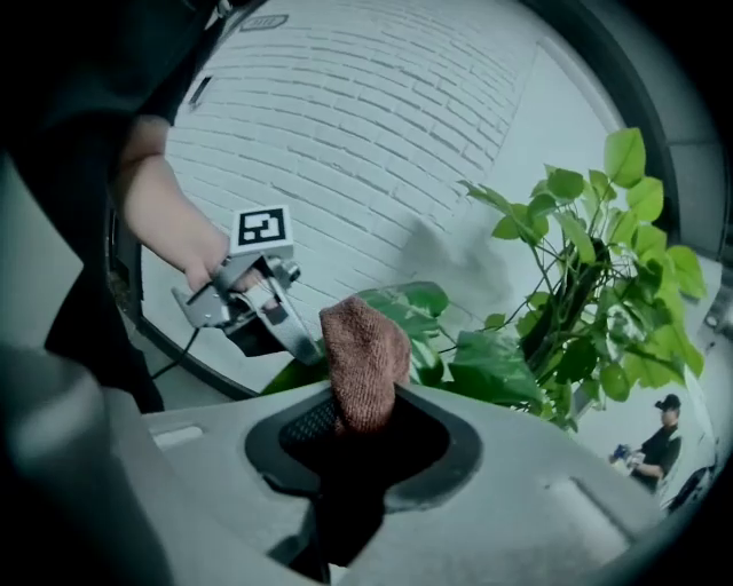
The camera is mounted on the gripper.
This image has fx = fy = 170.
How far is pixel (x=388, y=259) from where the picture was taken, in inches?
21.8 inches.
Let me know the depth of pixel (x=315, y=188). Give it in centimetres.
47.6 centimetres.
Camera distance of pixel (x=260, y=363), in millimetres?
710 millimetres.
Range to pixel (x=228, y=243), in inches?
6.2 inches.
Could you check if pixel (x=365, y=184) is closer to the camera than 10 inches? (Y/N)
N.
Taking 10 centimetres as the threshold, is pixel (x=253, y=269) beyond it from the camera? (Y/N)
Y.
